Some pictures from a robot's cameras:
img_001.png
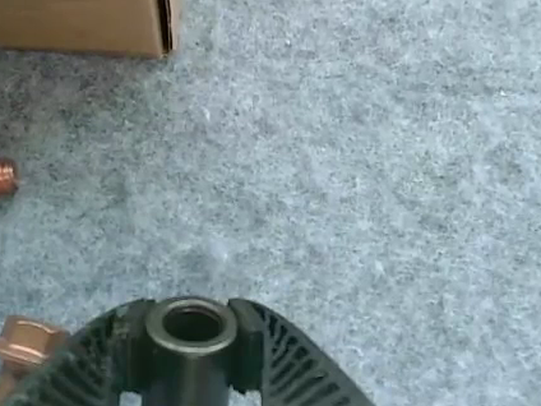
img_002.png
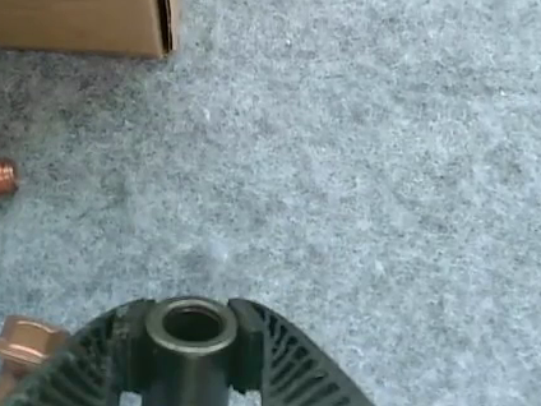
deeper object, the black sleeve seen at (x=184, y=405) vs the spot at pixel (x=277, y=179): The spot at pixel (x=277, y=179)
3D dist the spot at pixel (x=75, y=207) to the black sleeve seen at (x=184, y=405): 0.071 m
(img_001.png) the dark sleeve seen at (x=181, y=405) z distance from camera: 0.109 m
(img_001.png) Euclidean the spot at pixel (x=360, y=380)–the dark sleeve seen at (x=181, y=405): 0.056 m
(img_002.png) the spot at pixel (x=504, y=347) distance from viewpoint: 0.153 m
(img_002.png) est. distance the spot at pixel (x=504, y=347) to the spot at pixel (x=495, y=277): 0.019 m
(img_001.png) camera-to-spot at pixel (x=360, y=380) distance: 0.148 m
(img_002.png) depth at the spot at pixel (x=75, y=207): 0.156 m
